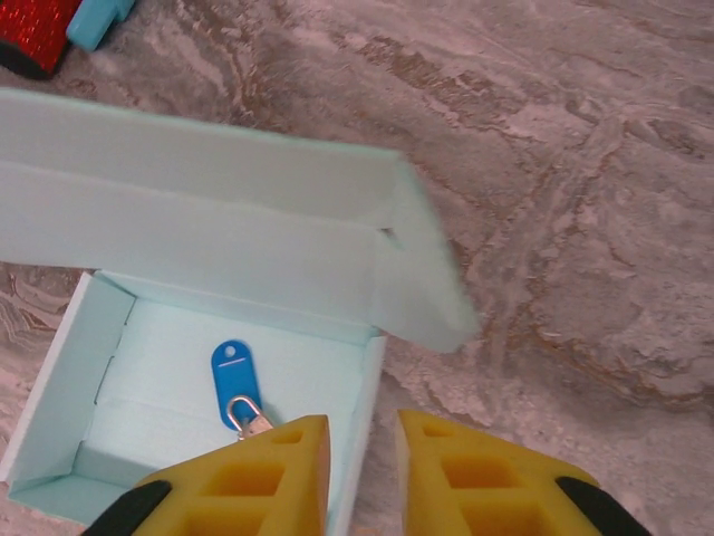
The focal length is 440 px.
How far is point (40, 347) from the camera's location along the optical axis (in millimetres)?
251

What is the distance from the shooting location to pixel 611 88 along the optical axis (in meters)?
0.30

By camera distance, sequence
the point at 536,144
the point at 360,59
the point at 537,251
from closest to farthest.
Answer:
the point at 537,251
the point at 536,144
the point at 360,59

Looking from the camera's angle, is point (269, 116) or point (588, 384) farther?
point (269, 116)

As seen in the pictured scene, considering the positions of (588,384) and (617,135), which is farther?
(617,135)

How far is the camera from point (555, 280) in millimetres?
256

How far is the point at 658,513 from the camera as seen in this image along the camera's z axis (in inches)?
8.50

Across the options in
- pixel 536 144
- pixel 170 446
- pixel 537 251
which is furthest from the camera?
pixel 536 144

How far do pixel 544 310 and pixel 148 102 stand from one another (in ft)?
0.97

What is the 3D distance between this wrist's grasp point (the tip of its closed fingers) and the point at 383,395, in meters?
0.15

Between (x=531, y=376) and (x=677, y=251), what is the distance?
0.398 ft

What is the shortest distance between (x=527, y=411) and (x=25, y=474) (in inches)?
9.69

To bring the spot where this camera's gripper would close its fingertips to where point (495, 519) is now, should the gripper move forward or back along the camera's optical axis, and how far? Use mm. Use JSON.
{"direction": "back", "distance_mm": 34}

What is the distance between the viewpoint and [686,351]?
241mm

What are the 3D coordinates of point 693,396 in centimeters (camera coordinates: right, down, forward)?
(18.1, 6.9, 23.3)

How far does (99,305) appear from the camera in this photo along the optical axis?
0.750 ft

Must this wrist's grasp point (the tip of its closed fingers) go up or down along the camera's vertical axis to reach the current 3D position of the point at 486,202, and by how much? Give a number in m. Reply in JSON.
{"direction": "up", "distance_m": 0.077}

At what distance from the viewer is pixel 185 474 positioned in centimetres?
6.7

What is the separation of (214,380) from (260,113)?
179mm

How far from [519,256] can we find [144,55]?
0.988 ft

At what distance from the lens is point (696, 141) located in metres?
0.28

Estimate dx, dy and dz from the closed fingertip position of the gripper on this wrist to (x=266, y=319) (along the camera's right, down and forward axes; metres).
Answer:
(-0.052, -0.007, 0.145)

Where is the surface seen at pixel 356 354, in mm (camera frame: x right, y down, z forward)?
(-1, 48, 244)

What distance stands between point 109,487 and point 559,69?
1.244 ft

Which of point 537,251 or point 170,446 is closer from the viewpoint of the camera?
point 170,446

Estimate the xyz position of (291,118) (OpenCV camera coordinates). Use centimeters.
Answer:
(-4.6, -10.2, 29.7)

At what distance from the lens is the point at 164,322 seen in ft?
0.83
